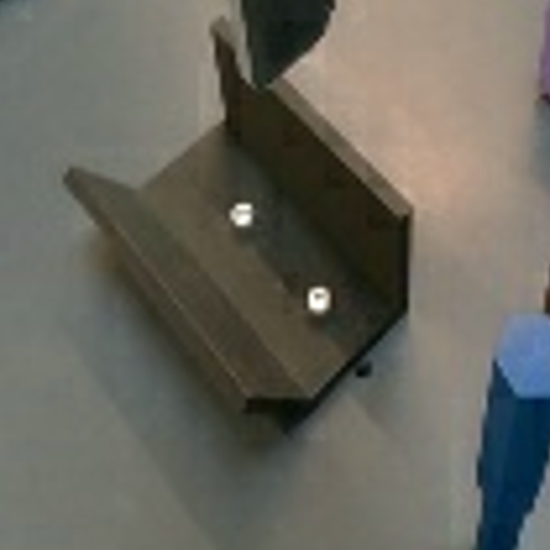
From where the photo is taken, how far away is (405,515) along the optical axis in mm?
306

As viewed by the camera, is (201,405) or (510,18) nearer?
(201,405)

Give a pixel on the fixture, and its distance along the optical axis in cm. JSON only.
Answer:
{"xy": [254, 254], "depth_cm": 36.7}

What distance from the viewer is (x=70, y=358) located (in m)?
0.360

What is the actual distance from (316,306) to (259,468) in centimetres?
5.6

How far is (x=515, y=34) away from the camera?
427 millimetres

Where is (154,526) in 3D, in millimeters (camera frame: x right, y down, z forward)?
(-45, 73, 318)

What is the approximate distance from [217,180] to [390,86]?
0.097 m

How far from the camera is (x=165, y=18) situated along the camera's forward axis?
46.1 centimetres

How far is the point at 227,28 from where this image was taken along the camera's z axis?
1.229 ft

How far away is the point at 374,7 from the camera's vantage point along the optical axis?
44.9cm

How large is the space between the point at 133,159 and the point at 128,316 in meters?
0.072

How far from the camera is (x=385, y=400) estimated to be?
13.06 inches

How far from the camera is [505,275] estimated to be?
13.93 inches

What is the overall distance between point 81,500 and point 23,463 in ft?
0.093

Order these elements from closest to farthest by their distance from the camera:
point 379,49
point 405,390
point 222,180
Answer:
point 405,390 < point 222,180 < point 379,49

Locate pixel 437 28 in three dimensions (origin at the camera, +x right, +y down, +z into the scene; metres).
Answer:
(0.087, -0.098, 0.435)

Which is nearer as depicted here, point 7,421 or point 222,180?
point 7,421
